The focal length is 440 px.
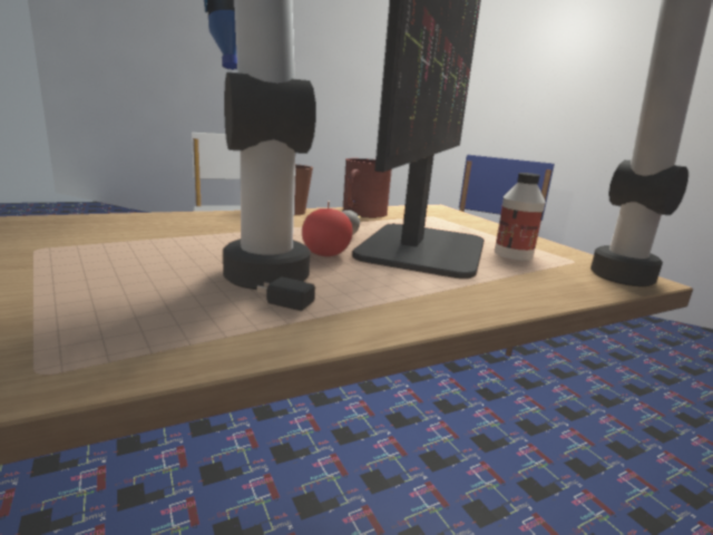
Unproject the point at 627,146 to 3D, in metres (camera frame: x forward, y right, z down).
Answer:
(2.463, 1.507, -0.672)

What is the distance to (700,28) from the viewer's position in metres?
0.479

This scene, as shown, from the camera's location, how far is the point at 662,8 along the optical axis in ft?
1.614

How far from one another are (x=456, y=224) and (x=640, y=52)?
7.303 feet

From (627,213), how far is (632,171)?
54mm

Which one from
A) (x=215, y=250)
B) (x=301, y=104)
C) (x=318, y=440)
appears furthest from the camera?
(x=318, y=440)

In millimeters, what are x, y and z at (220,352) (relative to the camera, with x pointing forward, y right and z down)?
(349, -108, 67)

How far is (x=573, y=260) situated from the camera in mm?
679

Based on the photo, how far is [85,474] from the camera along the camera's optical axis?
1230mm

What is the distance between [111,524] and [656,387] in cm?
204.3

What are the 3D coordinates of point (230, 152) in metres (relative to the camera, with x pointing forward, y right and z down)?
(2.404, -0.686, -0.626)

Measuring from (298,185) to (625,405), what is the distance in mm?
1646

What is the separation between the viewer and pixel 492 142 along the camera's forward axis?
2.745 meters

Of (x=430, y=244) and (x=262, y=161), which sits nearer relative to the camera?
(x=262, y=161)

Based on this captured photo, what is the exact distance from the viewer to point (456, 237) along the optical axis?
71.5 cm

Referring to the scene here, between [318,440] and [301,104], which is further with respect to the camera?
[318,440]

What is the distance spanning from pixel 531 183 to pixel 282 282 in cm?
40.2

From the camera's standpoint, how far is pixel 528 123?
8.647ft

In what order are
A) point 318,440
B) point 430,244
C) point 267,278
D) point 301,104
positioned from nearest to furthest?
point 301,104
point 267,278
point 430,244
point 318,440

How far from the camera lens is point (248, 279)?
467mm

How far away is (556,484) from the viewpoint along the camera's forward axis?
4.344 ft

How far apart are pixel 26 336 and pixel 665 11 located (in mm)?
703

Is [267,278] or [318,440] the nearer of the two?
[267,278]
